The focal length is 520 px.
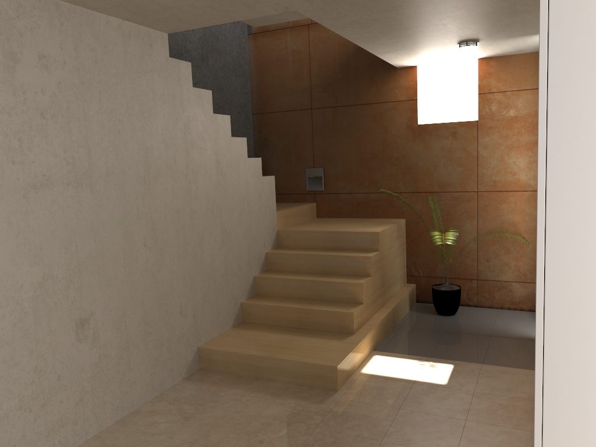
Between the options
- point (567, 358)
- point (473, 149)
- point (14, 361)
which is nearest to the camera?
point (567, 358)

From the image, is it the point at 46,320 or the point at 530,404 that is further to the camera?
the point at 530,404

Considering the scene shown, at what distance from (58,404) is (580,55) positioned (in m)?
2.92

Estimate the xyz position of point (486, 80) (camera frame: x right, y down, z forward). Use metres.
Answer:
(1.86, -1.41, 5.08)

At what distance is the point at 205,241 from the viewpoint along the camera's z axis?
407cm

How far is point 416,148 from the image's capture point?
5462 mm

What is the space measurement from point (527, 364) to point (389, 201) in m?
2.30

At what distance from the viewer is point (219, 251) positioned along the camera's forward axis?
4.25 meters

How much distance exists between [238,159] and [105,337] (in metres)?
1.96

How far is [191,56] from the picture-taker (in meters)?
5.16

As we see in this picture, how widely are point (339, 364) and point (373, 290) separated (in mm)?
1159

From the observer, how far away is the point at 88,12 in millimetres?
2991

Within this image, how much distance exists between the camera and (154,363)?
11.6ft

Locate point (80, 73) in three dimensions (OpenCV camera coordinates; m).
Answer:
(-1.24, -0.86, 2.95)

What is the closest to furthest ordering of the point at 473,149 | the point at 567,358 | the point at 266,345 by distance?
1. the point at 567,358
2. the point at 266,345
3. the point at 473,149

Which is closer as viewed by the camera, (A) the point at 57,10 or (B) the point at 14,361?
(B) the point at 14,361

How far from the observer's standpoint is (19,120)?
2.61 meters

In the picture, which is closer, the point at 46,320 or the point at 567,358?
the point at 567,358

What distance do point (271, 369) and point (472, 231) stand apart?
8.96 ft

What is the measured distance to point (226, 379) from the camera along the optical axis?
3804 millimetres

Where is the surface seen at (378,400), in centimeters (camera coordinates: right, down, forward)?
(53, 116, 336)

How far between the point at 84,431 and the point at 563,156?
290 cm

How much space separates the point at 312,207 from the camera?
5.96m
